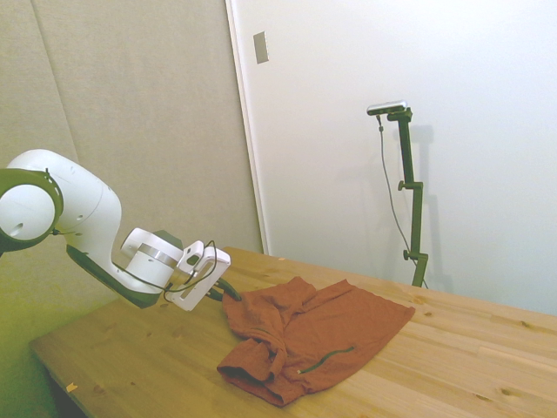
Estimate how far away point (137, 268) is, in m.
0.755
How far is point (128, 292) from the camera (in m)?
0.720
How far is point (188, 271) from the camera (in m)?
0.881
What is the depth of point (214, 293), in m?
0.953
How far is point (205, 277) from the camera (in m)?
0.921
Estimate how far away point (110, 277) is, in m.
0.672
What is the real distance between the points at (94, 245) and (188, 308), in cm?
40.7
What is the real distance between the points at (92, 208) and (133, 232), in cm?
27.3
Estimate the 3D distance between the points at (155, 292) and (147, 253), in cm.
8.7
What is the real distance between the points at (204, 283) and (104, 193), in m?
0.413
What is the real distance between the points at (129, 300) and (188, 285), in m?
0.205
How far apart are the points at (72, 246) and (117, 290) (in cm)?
14.0
